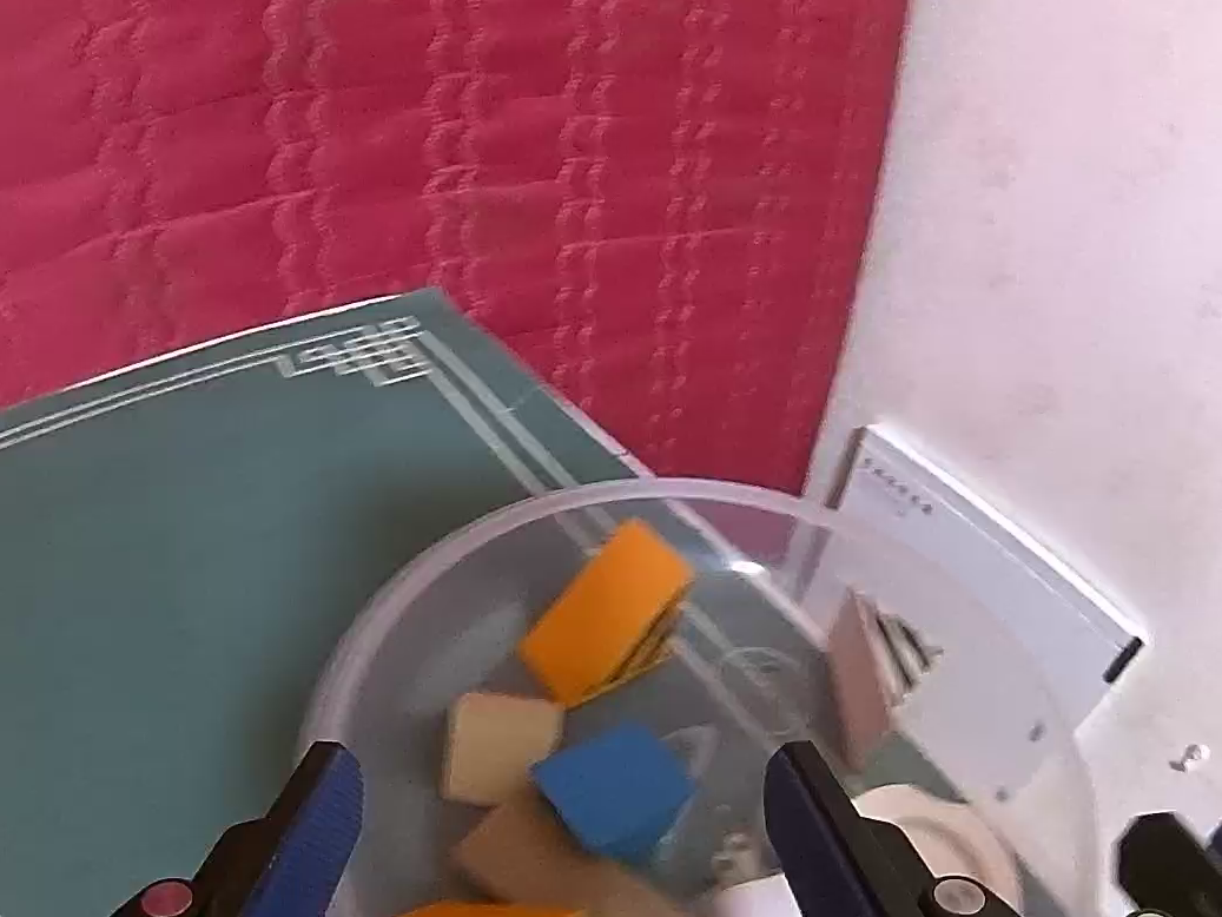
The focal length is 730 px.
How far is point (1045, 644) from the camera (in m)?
0.66
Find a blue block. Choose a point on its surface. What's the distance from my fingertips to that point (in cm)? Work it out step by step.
Where the fingertips would meet: pixel (565, 748), depth ≈ 13.1 cm
Blue block: pixel (619, 787), depth ≈ 18.3 cm
Ahead = object depth − fingertip depth = 18.3 − 13.1 = 5.2 cm
Right of the fingertips ≈ 1.4 cm
Down from the fingertips ≈ 2.5 cm
Distance = √(ahead² + right² + down²) = √(5.2² + 1.4² + 2.5²) = 5.9 cm
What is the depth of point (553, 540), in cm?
24.2
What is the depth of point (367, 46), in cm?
33.0
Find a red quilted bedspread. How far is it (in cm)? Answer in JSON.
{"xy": [55, 58], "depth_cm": 23.3}
